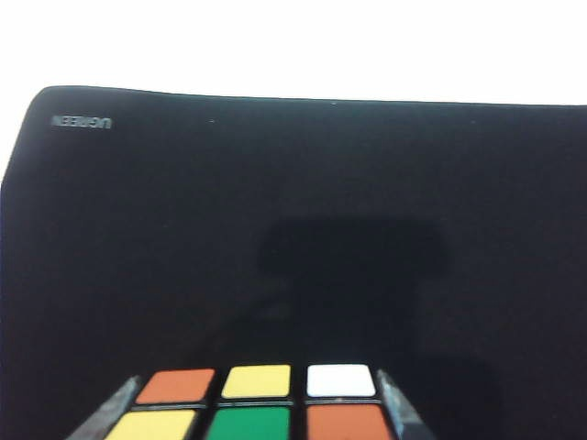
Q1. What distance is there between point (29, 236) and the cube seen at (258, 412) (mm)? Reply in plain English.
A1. Measured in 3D, the distance from point (29, 236) to the cube seen at (258, 412) is 191 mm.

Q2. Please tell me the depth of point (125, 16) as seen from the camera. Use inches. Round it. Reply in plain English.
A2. Point (125, 16) has a depth from the camera of 10 in.

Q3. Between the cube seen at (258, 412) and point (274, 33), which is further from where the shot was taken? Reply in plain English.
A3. Between point (274, 33) and the cube seen at (258, 412), the greater distance from the camera belongs to point (274, 33).

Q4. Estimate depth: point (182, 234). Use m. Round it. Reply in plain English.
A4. Seen from the camera, point (182, 234) lies at a depth of 0.21 m.

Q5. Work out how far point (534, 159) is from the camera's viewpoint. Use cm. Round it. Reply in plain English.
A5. The distance between the lens and point (534, 159) is 19 cm.

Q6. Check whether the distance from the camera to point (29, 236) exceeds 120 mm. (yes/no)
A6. yes

